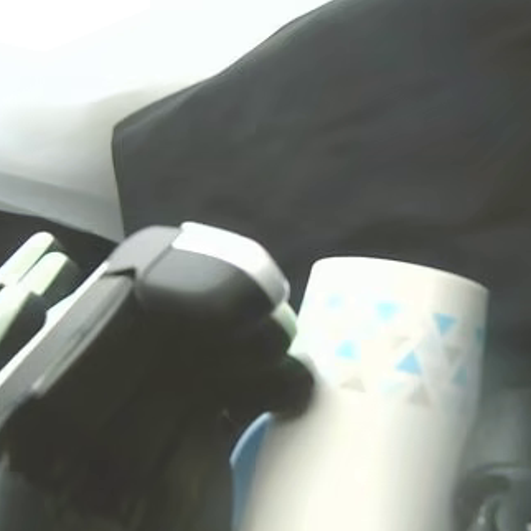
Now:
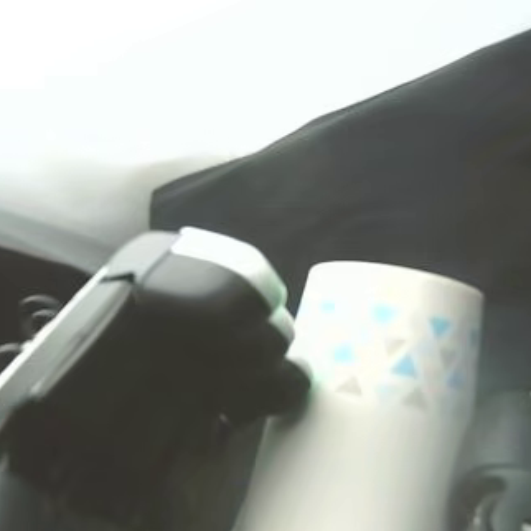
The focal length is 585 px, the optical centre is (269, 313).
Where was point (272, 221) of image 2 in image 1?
[244, 148]
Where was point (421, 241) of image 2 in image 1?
[413, 157]
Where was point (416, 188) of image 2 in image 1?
[403, 95]
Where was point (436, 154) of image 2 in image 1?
[424, 51]
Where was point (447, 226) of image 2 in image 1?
[442, 137]
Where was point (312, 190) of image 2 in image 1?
[285, 108]
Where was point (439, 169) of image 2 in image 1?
[429, 69]
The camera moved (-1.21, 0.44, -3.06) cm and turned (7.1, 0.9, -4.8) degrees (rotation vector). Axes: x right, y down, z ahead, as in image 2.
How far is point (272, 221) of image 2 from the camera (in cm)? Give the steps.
Same point in image 1: (244, 148)
Lens distortion: small
Corrected for the turn = (244, 148) rotated by (-7.1, -0.9, 4.8) degrees = (246, 222)
Parallax in x = 246 - 272 = -26 px
Pixels from centre = 246 - 269 = -23 px
Depth = (focal length * move right - pixels from centre * move ahead) / parallax = (585 * (-1.21) - (-23) * (-3.06)) / (-26) = (-707.85 - 70.38) / (-26) = -778.23 / (-26) = 29.9 cm
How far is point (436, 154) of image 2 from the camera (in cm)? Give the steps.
Same point in image 1: (424, 51)
Lens distortion: too large to triangulate
Depth ≈ 25.1 cm
